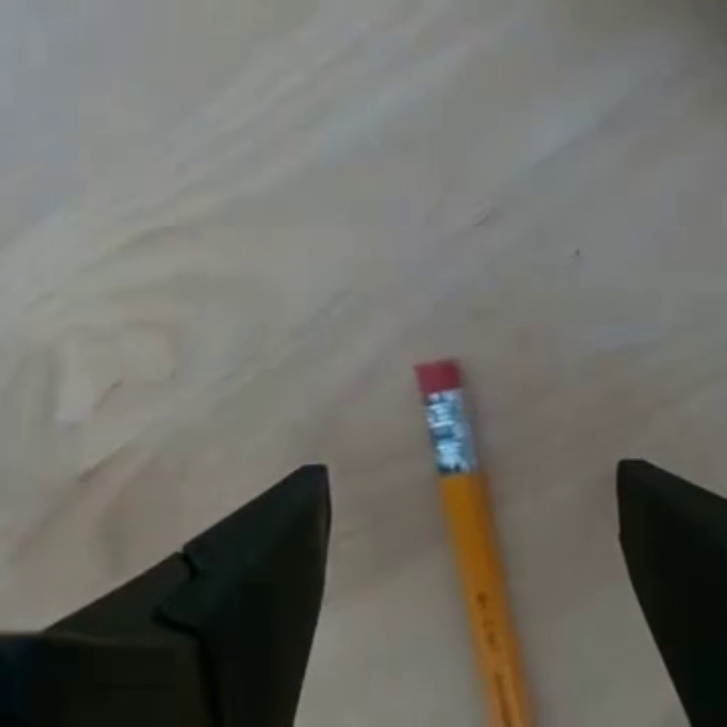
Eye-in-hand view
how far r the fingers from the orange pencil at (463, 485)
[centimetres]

about 0.5 cm

